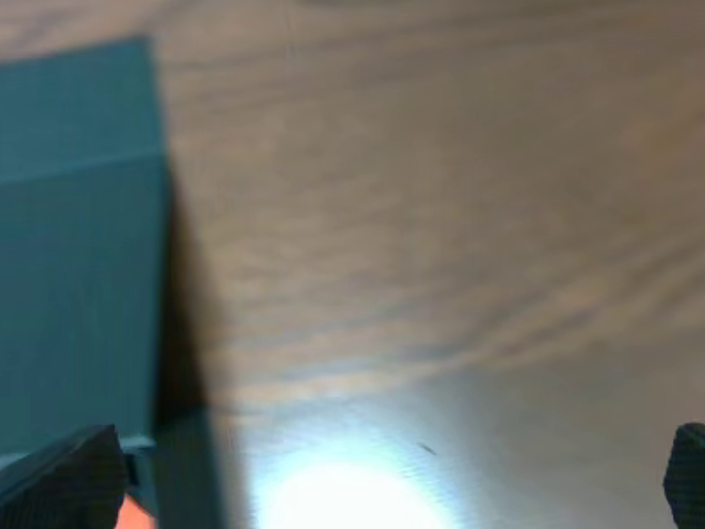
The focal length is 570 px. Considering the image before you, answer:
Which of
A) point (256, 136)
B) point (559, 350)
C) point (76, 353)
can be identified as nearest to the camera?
point (76, 353)

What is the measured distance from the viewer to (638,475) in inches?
13.34

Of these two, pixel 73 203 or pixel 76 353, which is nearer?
pixel 76 353

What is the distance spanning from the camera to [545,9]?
342 mm

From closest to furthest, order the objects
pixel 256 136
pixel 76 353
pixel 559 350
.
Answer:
1. pixel 76 353
2. pixel 559 350
3. pixel 256 136

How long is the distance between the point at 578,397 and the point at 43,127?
38.2 cm

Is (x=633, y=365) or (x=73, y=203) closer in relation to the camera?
(x=633, y=365)

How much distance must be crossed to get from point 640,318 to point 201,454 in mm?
281

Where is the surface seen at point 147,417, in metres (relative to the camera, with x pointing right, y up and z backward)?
(-0.103, -0.077, -0.296)

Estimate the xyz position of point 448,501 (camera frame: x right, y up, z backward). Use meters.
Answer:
(0.061, -0.148, -0.355)

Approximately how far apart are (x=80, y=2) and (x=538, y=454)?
1.350ft

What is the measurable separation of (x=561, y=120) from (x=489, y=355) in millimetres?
151

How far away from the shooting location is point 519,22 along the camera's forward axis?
34.5 cm

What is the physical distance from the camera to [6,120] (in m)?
0.386

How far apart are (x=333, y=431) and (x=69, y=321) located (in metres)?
0.167

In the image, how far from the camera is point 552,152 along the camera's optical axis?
1.127 feet

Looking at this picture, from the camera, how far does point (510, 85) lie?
346 millimetres

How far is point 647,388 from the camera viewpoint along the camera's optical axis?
1.108ft

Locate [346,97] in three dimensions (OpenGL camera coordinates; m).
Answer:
(-0.003, 0.105, -0.360)

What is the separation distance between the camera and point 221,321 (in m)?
0.373

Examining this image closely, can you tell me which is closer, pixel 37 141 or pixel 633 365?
pixel 633 365

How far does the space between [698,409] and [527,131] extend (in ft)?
0.656

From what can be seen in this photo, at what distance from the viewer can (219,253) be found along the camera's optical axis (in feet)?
1.221
